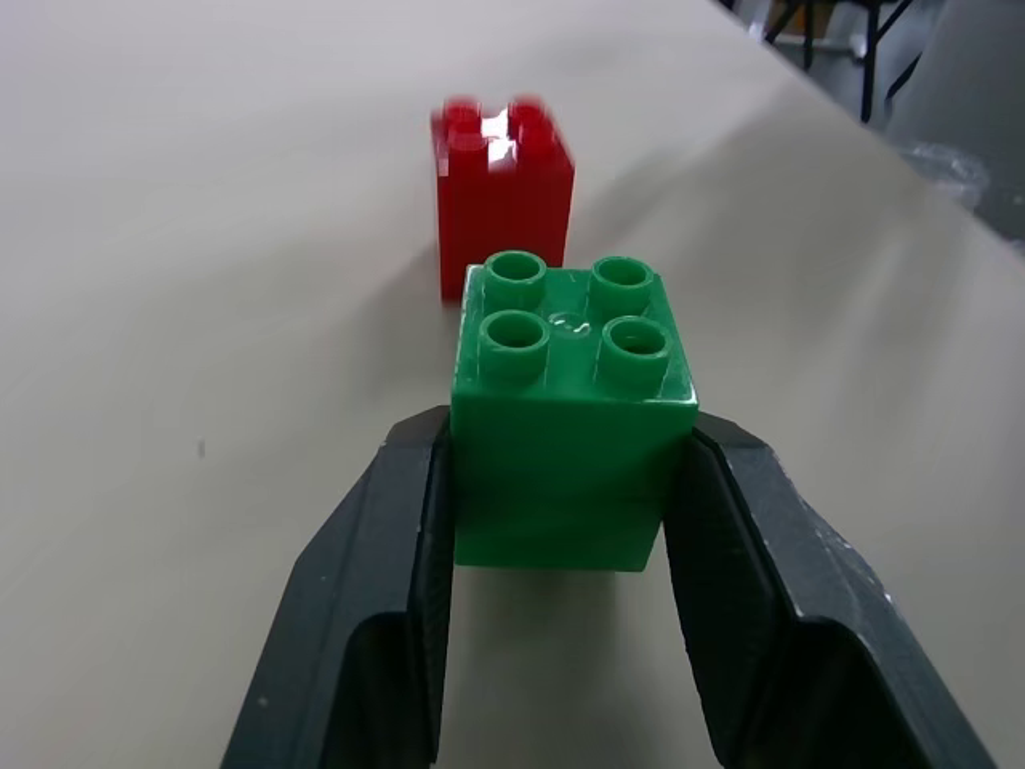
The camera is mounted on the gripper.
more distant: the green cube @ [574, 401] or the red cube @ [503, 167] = The red cube
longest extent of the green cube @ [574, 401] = 2.0 inches
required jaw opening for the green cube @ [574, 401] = 1.3 inches
